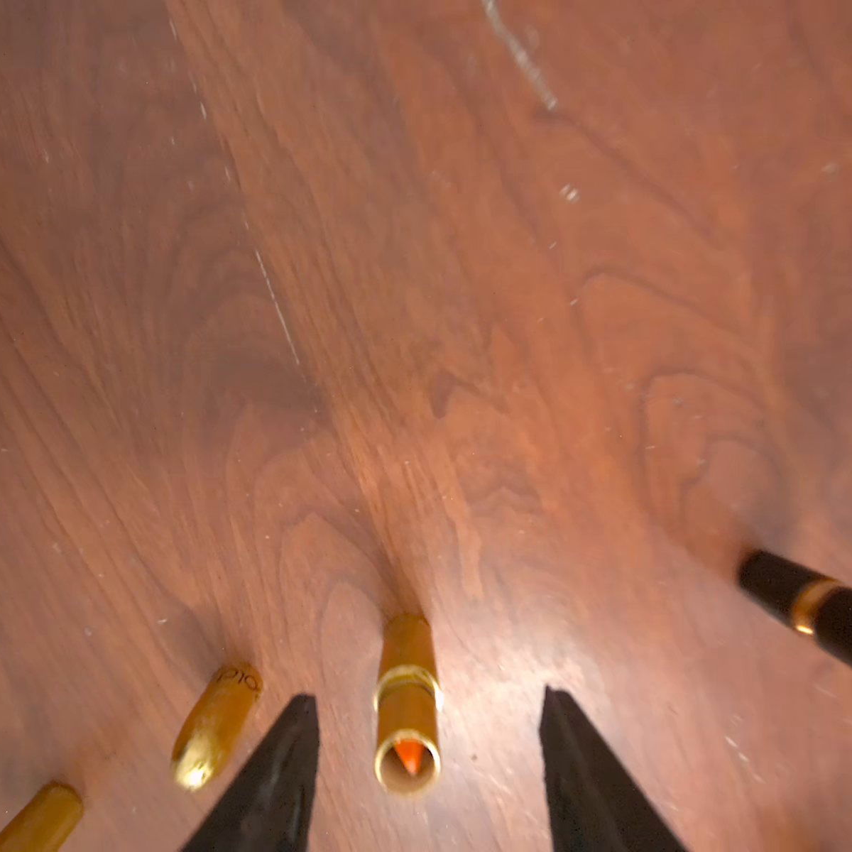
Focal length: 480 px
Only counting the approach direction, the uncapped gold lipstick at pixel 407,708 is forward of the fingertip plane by 0.9in.
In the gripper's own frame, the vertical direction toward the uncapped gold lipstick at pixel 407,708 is down.
